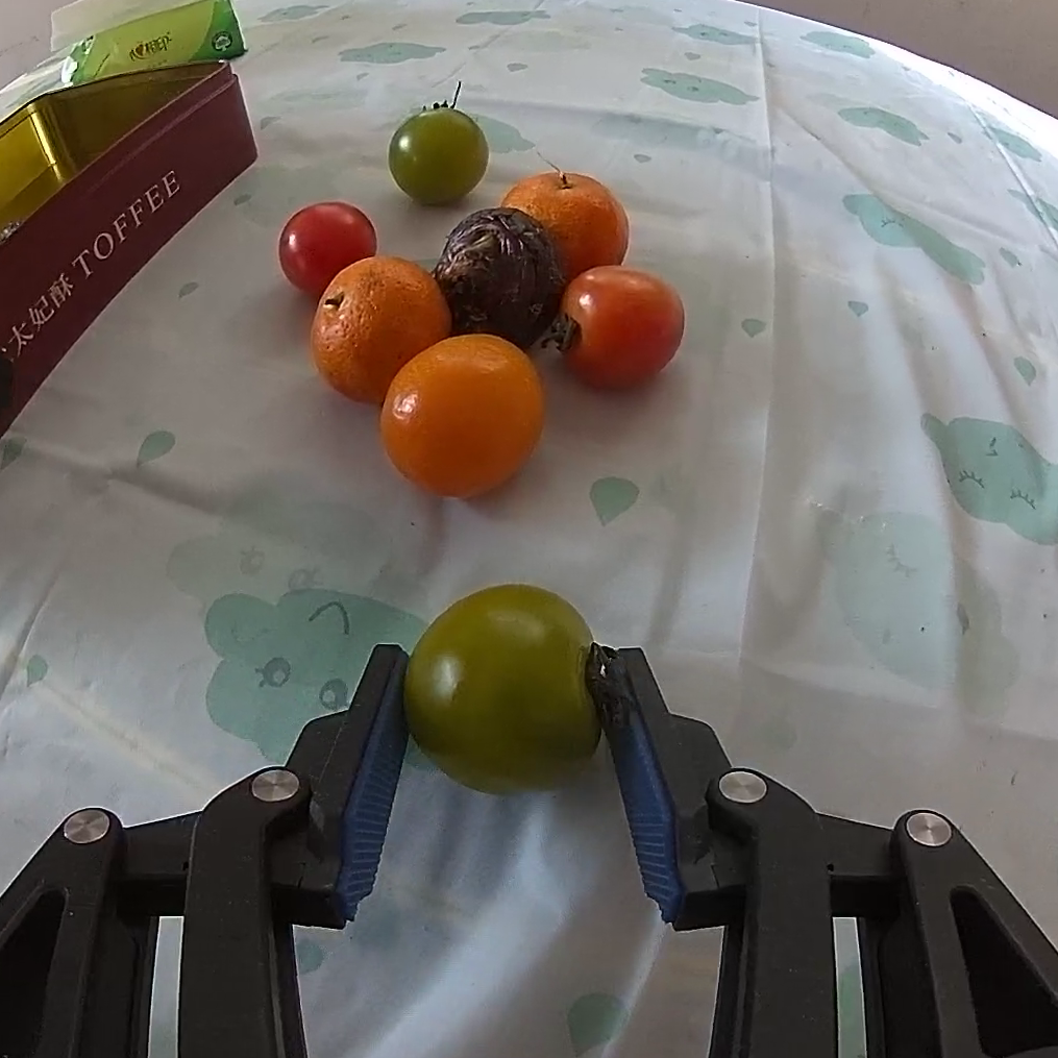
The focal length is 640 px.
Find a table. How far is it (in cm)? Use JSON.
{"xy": [867, 418], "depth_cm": 16.4}
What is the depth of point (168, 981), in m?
0.092
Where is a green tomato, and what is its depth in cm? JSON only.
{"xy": [505, 689], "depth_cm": 9.6}
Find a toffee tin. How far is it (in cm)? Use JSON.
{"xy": [88, 248], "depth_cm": 18.3}
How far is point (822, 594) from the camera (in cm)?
13.6
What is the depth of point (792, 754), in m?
0.118
